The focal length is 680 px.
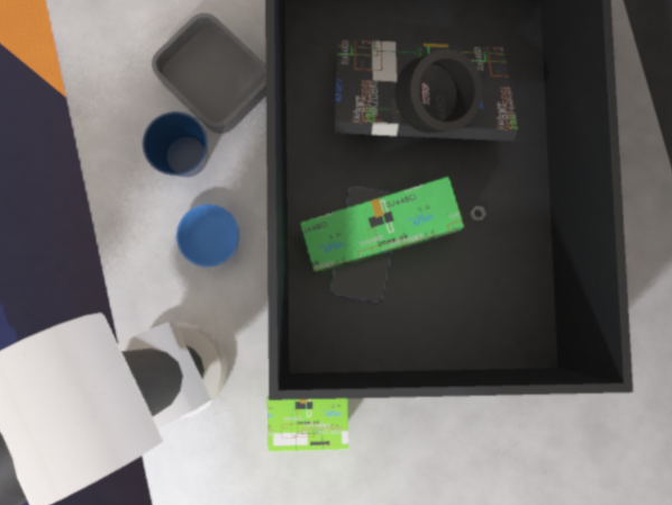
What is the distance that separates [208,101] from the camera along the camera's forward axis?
990 mm

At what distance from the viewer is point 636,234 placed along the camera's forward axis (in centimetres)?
98.3

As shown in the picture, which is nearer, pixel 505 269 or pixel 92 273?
pixel 505 269

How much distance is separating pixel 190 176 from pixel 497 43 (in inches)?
19.27

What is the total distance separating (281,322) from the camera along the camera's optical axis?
815mm

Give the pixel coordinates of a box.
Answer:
[307, 424]

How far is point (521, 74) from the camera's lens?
0.999 metres

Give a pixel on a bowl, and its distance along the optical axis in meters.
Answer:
[207,235], 0.972 meters

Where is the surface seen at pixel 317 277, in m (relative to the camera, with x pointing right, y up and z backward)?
(-0.027, -0.035, -0.970)

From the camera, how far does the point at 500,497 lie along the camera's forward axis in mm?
948

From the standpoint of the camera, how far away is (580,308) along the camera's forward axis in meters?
0.871

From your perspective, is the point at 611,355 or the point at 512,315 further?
the point at 512,315

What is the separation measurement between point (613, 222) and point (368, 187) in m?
0.348

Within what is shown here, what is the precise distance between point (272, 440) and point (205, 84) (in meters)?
0.519

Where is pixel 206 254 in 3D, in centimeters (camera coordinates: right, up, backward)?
(-18.5, -0.3, -96.8)

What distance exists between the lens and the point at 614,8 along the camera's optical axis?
3.324 feet

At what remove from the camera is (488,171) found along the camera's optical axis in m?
0.986

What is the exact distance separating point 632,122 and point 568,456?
0.492 meters

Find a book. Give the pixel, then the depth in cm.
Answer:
(380, 72), 93.3 cm

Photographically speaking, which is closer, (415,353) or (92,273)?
(415,353)
